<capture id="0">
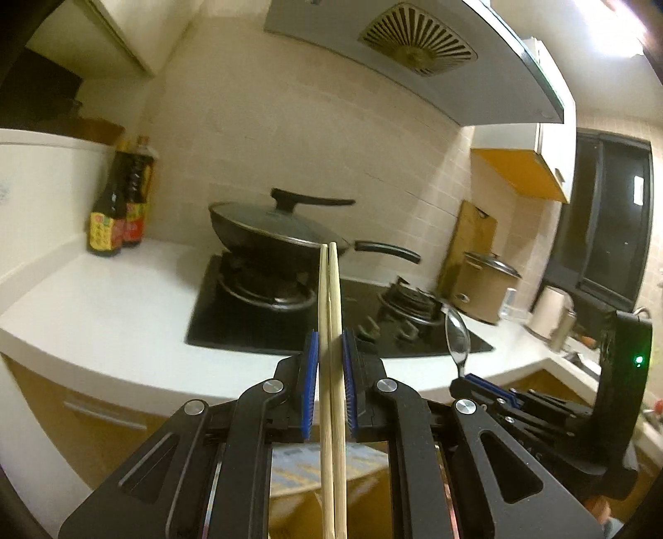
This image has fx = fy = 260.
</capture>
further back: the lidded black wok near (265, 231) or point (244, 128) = point (244, 128)
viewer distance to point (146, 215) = 56.8 cm
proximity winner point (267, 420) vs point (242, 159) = point (267, 420)
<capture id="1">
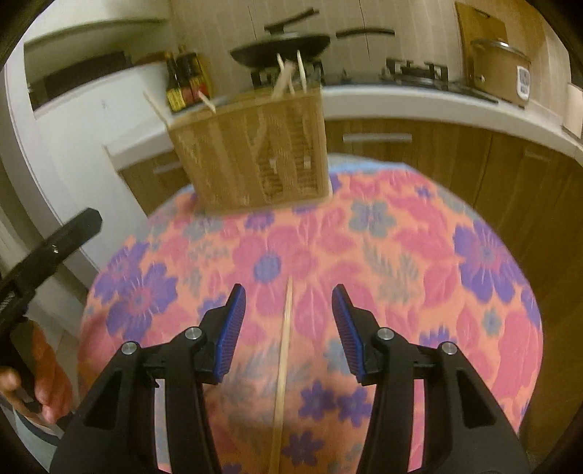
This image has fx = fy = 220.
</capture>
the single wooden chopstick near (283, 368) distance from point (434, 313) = 14.0 cm
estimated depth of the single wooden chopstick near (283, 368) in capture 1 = 15.9 cm
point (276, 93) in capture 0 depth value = 63.8 cm
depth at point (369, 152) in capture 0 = 81.3 cm
